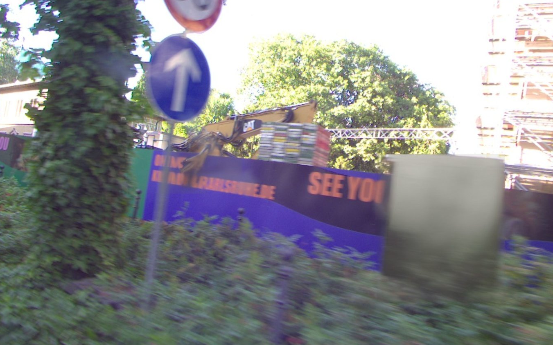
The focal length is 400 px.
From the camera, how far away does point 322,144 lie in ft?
24.0

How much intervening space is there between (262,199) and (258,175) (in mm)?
420

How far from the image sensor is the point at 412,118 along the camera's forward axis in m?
38.5

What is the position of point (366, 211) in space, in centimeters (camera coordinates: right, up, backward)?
(140, -60, -624)

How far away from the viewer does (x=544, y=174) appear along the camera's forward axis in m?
15.5

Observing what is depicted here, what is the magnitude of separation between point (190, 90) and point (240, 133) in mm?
10969

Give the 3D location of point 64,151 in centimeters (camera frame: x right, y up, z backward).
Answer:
(-186, 17, -363)

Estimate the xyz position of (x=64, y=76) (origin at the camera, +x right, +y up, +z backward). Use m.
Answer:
(-1.85, 0.80, -3.64)

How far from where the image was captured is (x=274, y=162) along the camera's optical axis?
7.49m

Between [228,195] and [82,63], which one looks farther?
[228,195]

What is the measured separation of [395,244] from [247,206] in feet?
8.79

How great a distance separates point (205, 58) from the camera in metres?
2.97

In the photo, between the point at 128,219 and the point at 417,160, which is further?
the point at 417,160

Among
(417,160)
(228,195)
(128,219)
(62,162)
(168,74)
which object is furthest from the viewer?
(417,160)

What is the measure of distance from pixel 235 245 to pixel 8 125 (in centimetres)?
5873

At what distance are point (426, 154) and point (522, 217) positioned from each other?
35.2 meters

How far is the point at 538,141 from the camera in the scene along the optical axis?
54.2 feet

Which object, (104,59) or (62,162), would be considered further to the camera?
(104,59)

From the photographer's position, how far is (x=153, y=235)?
689 cm

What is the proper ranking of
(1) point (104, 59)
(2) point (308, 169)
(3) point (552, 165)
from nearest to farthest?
(1) point (104, 59) → (2) point (308, 169) → (3) point (552, 165)

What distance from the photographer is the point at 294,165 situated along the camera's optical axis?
22.5 feet

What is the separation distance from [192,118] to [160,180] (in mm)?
5838

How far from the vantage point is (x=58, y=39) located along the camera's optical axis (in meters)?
3.65
